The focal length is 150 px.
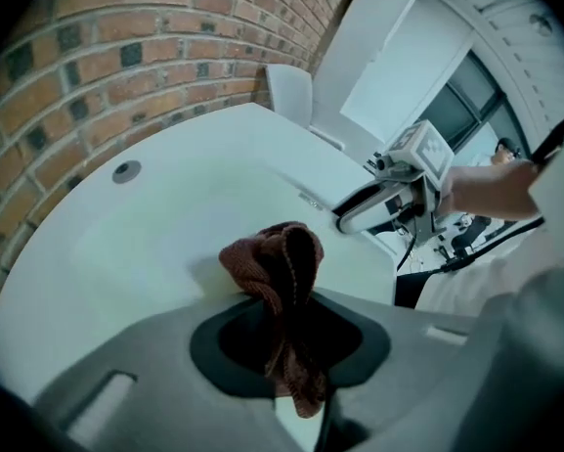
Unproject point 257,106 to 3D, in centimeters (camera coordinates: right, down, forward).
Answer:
(-9.2, -43.0, 43.2)

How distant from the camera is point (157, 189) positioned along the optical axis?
0.185 meters

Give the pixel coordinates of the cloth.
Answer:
[267, 259]

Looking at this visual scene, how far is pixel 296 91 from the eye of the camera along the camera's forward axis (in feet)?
1.773

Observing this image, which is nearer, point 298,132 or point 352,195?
point 352,195

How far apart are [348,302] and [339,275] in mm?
84

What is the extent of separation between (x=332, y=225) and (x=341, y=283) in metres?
0.073

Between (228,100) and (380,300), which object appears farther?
(228,100)

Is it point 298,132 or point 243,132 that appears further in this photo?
point 298,132

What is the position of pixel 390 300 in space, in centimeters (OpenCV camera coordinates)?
(13.9, 10.0, 15.4)

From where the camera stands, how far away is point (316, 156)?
37.0cm

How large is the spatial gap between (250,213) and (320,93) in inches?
38.64

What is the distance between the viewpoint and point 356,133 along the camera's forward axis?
2.608 ft

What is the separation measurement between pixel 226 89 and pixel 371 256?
573 mm

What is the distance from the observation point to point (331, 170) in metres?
0.360

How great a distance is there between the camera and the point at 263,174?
7.78 inches

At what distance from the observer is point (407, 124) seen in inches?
50.95

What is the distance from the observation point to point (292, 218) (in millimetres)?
171
